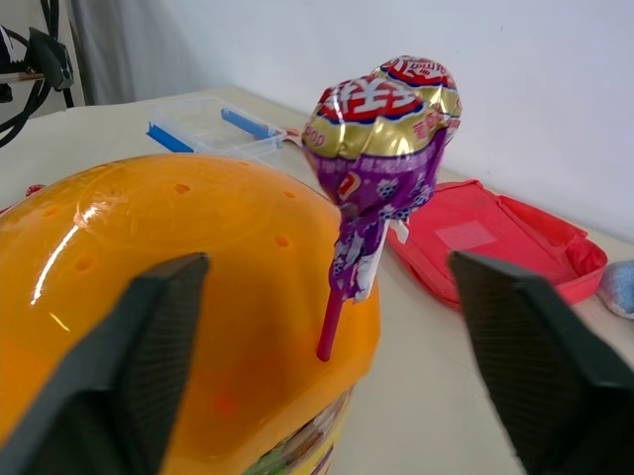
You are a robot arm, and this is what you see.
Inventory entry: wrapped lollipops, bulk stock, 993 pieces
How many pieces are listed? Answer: The inventory lists 993 pieces.
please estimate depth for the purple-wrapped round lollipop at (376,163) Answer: The purple-wrapped round lollipop at (376,163) sits about 7.6 cm away.
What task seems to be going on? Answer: Picking or placing a lollipop
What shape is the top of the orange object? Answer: It is a smooth, rounded dome.
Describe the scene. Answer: A wrapped lollipop stands upright on its stick in a glossy orange dome on a pale table. Behind it are a red fabric case and a clear plastic container with blue clips. Two dark, blurry gripper fingers reach in from the lower edges.
